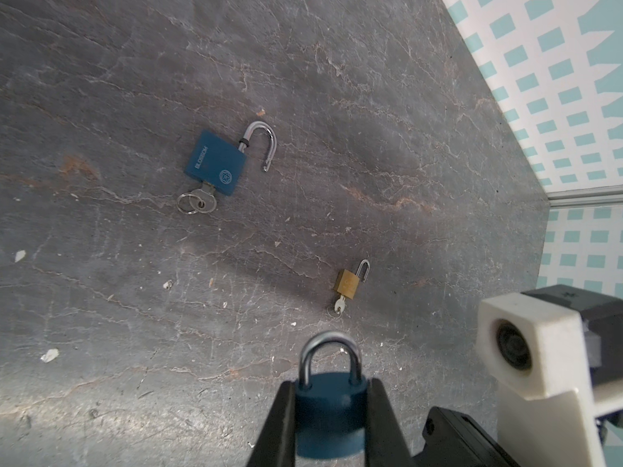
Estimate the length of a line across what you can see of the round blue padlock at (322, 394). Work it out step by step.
Physical size ~ 2.2 cm
Endpoints: (295, 394), (365, 394)
Size in the image = 365 - 295 = 70 px
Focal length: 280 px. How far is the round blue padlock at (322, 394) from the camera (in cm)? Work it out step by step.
Depth = focal length * physical size / size in the image = 280 * 2.2 / 70 = 8.8 cm
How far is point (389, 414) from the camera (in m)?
0.076
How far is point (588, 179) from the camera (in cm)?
66.3
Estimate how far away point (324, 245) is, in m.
0.296
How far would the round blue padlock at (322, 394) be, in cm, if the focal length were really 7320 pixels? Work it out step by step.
Depth = focal length * physical size / size in the image = 7320 * 2.2 / 70 = 230.1 cm
